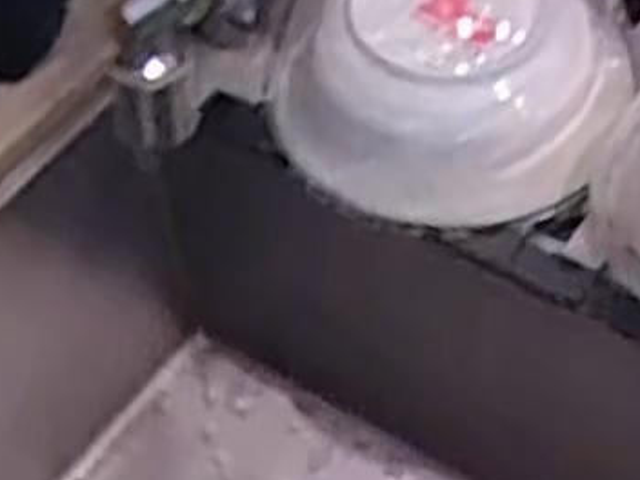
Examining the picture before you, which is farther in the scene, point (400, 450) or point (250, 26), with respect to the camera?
point (400, 450)

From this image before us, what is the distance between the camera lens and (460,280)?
656 millimetres

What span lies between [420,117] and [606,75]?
8.9 centimetres

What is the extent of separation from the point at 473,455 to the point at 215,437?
0.158 m

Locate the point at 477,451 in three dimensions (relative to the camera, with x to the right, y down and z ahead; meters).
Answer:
(0.088, 0.119, 0.786)

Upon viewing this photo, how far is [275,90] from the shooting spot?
693 mm

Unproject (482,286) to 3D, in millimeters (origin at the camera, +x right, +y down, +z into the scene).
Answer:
(75, 21, 650)

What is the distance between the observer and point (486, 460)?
31.03 inches

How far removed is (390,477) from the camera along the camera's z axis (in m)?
0.816

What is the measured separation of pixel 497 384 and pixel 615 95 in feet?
0.554

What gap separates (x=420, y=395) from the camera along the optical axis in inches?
30.27

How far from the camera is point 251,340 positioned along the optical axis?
857mm

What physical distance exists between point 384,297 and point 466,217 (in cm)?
7.5

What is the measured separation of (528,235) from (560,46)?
0.293 ft

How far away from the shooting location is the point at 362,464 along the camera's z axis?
0.820 m

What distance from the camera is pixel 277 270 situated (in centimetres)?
75.6

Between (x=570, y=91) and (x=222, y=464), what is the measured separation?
1.070ft

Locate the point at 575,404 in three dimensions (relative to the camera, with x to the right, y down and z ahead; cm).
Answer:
(12.9, 8.3, 70.6)

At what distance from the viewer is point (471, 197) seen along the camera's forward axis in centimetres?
65.0
